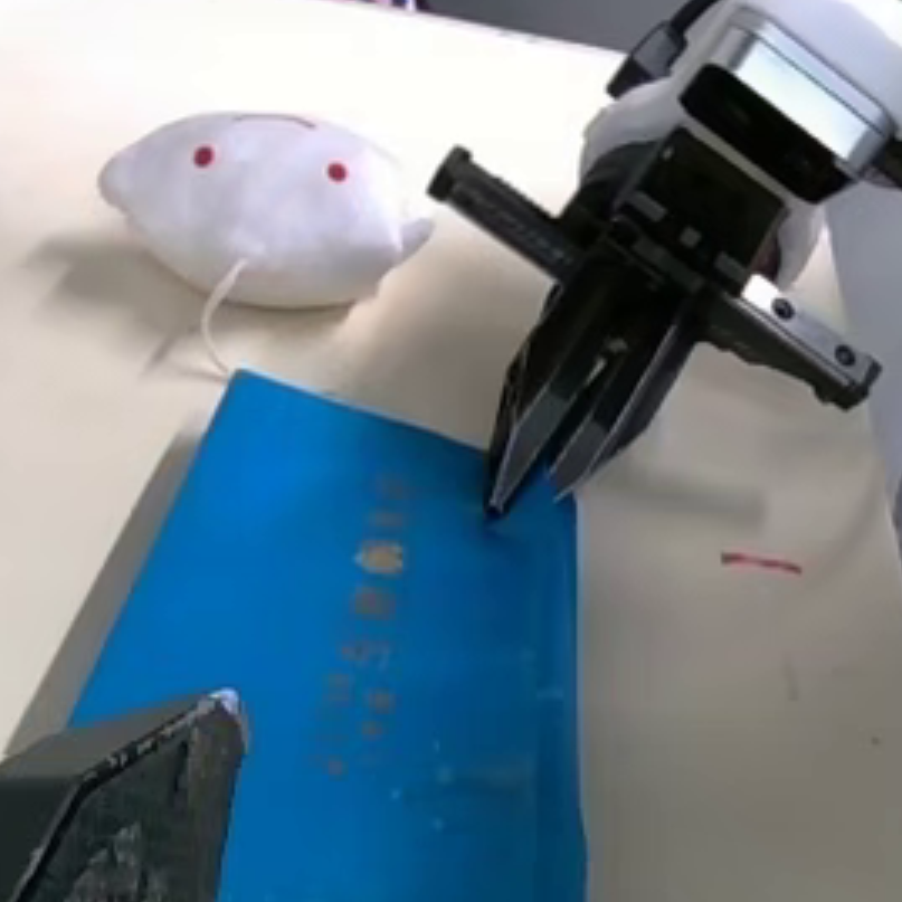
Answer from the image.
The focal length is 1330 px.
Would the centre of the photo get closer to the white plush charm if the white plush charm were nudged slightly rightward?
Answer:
yes
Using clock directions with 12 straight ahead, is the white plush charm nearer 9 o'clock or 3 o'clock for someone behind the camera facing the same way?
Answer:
9 o'clock
